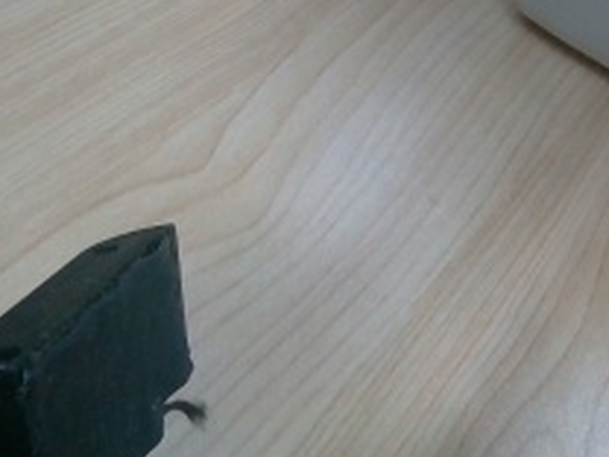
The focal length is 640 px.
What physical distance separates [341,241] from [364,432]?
5.2 centimetres

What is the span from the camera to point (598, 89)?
0.20 m

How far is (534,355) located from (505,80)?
0.10m

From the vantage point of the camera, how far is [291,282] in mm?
168

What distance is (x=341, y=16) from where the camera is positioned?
224 mm

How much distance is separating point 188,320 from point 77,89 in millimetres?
88

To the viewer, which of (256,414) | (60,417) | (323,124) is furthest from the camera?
(323,124)

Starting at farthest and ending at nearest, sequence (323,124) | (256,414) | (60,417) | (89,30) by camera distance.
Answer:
(89,30) > (323,124) > (256,414) > (60,417)

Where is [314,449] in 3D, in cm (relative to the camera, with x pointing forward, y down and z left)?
(14.4, 5.0, -0.3)

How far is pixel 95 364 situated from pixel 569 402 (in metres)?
0.12

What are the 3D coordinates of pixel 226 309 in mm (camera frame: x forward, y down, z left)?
(164, 20, 19)

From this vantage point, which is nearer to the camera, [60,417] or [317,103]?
[60,417]

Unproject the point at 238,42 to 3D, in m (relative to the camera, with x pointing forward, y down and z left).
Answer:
(0.217, -0.062, 0.021)

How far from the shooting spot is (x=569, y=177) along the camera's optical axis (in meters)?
0.18

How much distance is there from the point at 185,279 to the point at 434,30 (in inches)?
4.87

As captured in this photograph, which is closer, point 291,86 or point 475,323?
point 475,323

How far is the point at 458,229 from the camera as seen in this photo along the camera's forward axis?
0.17 metres

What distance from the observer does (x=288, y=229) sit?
0.18 m

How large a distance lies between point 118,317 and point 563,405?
11.2 cm

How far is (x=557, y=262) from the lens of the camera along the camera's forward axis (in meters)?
0.17

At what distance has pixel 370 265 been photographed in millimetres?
170

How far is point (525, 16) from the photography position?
217 millimetres

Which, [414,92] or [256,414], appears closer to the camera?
[256,414]
